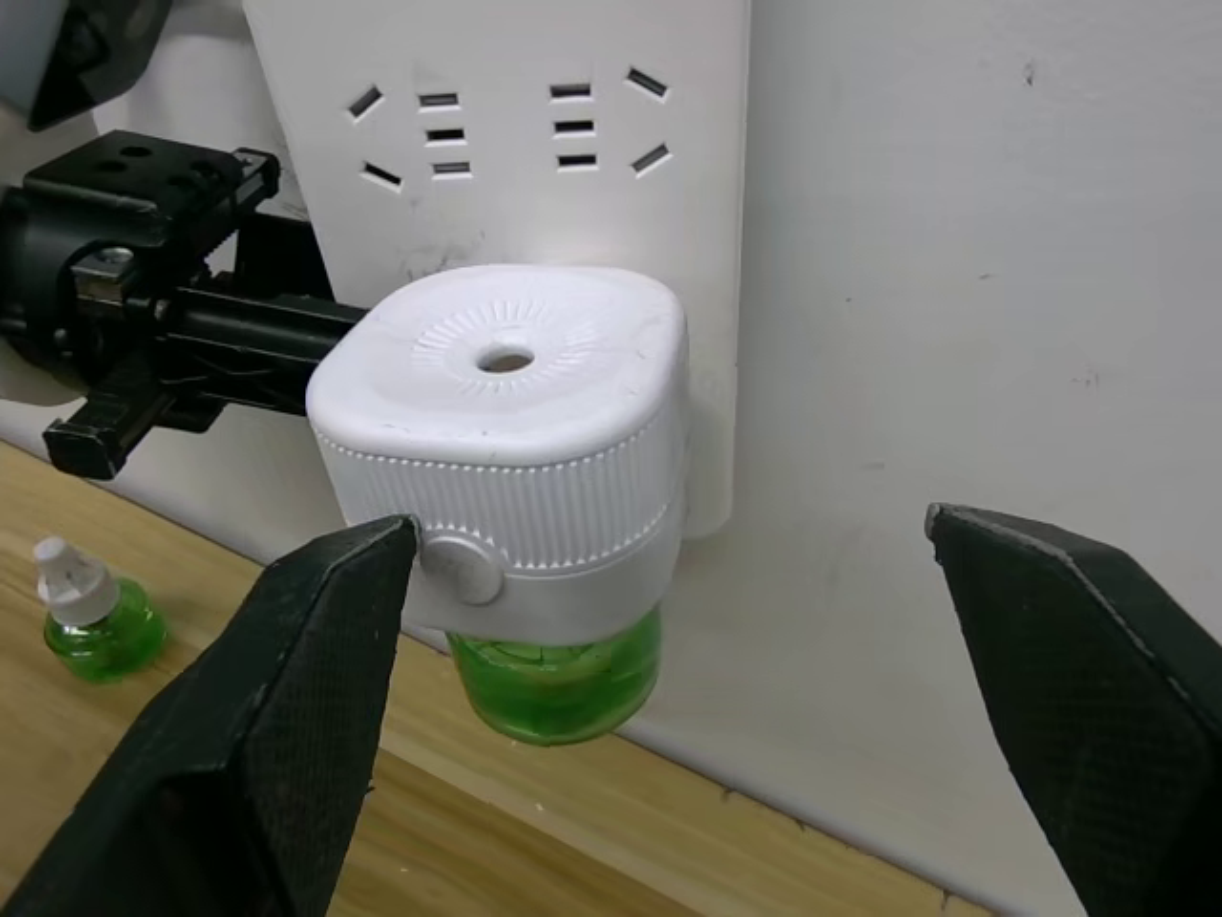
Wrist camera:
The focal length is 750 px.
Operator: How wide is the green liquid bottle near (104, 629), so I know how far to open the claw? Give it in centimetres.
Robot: 6.1 centimetres
